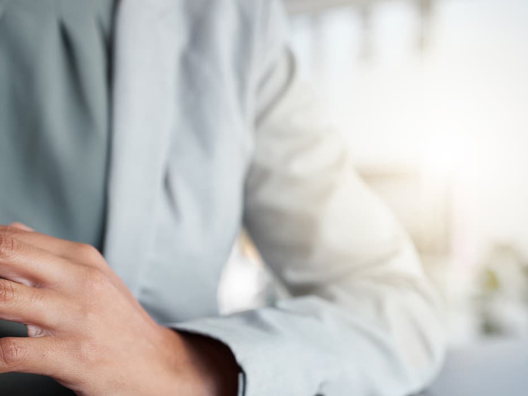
Q: Depth of the blurred plant @ x=506, y=291 from the viewer (feet)? Round it. Leave out the unit.
A: 9
Q: hey which is further back, the point at x=272, y=223 or the point at x=437, y=205
A: point at x=437, y=205
Q: Determine whether the point at x=391, y=239 is positioned at a distance of less than 5.5 feet from the camera.
A: Yep.
